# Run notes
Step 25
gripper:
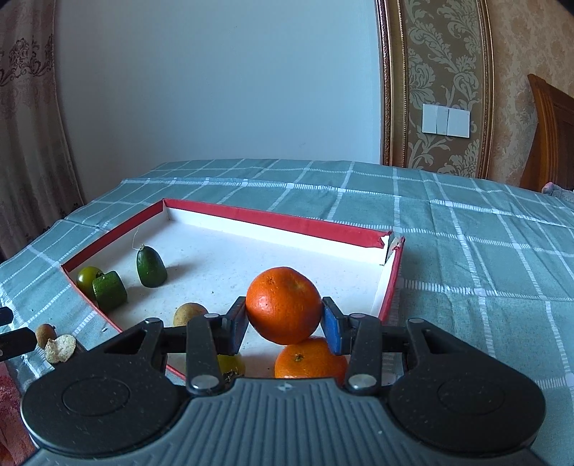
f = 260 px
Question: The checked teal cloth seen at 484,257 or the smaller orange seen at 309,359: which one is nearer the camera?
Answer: The smaller orange

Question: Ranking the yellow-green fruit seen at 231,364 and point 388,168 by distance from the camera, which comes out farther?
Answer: Point 388,168

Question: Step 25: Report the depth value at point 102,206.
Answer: 48.1 cm

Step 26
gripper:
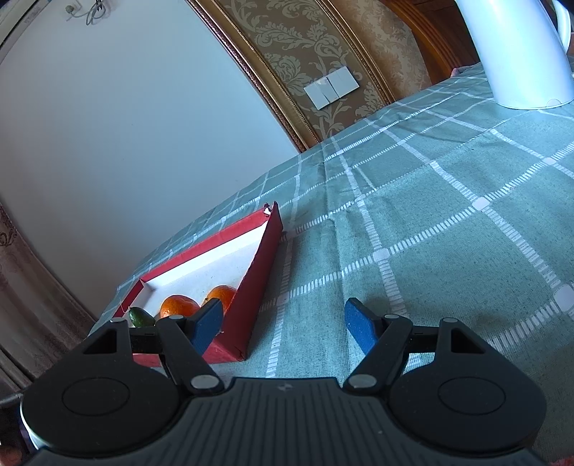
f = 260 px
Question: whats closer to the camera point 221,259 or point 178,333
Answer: Point 178,333

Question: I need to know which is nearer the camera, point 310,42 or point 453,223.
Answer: Point 453,223

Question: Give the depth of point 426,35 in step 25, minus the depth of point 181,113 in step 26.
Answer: -27.7 cm

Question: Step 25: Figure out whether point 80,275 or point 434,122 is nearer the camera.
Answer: Point 80,275

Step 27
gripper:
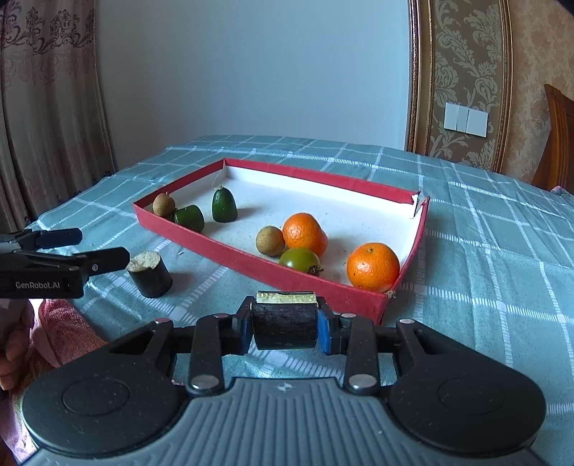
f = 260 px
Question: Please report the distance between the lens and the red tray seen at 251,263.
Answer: 21.8 cm

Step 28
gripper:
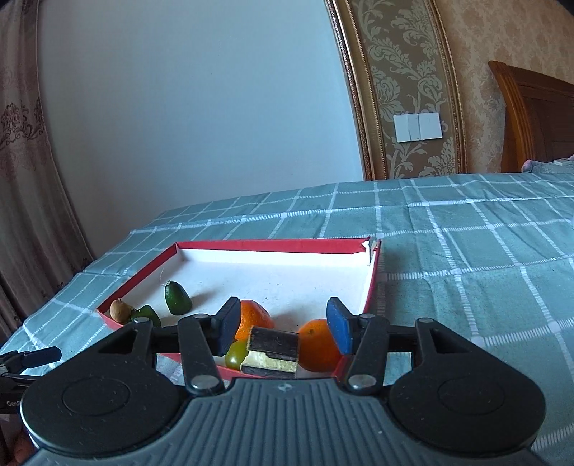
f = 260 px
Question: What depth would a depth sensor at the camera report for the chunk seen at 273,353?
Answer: 15.8 cm

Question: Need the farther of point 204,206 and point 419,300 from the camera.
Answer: Point 204,206

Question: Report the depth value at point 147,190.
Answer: 93.3 cm

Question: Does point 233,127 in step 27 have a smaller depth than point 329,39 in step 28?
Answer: No

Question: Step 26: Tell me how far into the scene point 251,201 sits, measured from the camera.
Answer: 52.9 cm

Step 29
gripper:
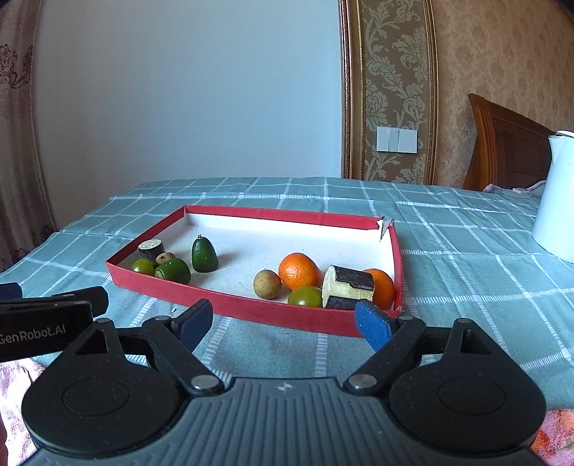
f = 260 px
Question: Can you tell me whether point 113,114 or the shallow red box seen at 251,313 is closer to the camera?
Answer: The shallow red box seen at 251,313

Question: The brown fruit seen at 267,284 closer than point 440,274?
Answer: Yes

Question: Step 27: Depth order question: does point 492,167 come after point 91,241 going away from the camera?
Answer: Yes

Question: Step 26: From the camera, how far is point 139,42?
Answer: 65.8 cm

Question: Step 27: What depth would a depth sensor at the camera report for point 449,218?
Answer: 31.6 cm

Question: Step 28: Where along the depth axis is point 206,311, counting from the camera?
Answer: 29.9 cm

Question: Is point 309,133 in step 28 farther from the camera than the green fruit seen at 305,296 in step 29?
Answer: Yes

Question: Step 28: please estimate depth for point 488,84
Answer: 68.3 cm

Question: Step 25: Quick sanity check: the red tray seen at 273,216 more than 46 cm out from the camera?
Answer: No

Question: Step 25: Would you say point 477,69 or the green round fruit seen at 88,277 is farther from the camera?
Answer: Point 477,69

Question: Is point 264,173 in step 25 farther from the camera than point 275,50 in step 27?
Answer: No

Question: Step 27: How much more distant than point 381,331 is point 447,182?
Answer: 33.6 cm

